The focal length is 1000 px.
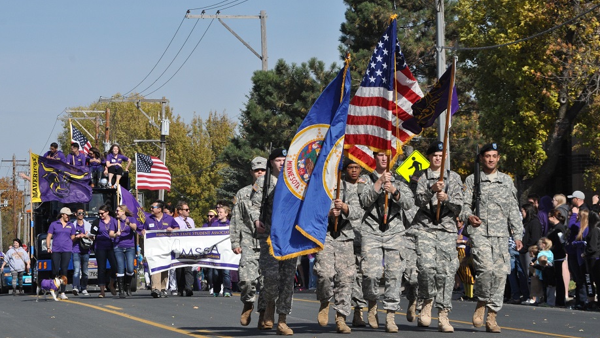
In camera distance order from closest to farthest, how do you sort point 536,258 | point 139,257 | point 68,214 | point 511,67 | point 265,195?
point 265,195
point 536,258
point 68,214
point 139,257
point 511,67

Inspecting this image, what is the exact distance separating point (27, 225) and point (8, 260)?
1.86 metres

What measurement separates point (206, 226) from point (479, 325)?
413 inches

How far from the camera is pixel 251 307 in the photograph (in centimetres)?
1139

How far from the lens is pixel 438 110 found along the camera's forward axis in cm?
1213

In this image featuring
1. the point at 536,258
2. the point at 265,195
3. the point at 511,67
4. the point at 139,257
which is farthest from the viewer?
the point at 511,67

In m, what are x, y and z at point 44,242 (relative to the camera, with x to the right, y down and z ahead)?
(-5.90, 1.71, 23.19)

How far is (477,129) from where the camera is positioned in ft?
122

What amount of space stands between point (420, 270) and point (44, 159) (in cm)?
1359

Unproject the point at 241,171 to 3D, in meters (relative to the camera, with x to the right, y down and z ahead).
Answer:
(-2.71, 0.12, 46.28)

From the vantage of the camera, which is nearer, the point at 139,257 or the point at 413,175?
the point at 413,175

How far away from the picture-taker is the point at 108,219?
19611mm

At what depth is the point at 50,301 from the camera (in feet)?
62.5

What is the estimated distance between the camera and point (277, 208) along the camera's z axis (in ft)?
35.3

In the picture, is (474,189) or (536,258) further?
(536,258)

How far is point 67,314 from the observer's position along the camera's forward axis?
15010mm

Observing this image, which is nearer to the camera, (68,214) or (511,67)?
(68,214)

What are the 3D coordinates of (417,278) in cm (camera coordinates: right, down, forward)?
(137, 128, 1173)

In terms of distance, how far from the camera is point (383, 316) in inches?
539

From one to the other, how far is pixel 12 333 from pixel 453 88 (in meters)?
6.10

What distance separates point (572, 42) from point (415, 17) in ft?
37.0

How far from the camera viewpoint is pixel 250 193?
11539 millimetres

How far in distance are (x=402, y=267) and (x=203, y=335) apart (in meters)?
2.36
